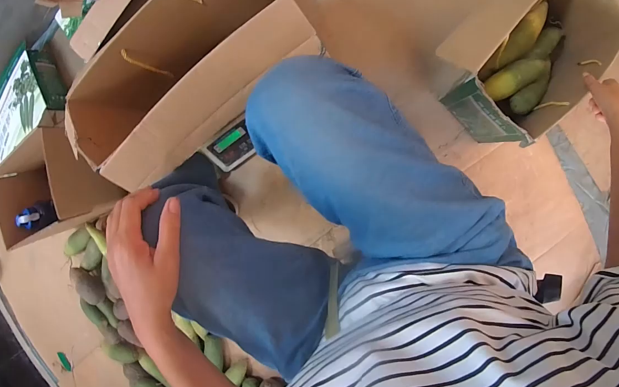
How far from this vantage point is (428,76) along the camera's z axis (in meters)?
0.688

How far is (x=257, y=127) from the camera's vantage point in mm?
335

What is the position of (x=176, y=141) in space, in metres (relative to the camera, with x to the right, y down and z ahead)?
(-0.182, -0.070, 0.437)

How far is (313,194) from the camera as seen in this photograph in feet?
1.201

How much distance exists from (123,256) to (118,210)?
0.048m

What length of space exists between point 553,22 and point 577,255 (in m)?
0.574

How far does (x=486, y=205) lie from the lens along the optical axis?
14.70 inches

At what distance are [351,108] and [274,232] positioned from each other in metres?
0.529

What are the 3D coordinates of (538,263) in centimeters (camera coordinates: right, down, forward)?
(53.8, 16.8, 66.4)

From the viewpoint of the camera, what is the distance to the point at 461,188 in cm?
38.1

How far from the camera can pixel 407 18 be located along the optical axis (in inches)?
27.50

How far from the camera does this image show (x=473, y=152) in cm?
68.1

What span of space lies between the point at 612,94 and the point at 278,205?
692 millimetres

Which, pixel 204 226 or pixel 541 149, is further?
pixel 541 149

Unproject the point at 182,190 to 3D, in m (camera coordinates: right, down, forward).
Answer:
(-0.138, -0.004, 0.350)

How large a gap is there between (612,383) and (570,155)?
751mm

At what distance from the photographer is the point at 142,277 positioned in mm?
274

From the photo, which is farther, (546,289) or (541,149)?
(541,149)

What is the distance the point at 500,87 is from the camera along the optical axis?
1.697 ft

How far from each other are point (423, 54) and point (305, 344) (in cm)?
63.0
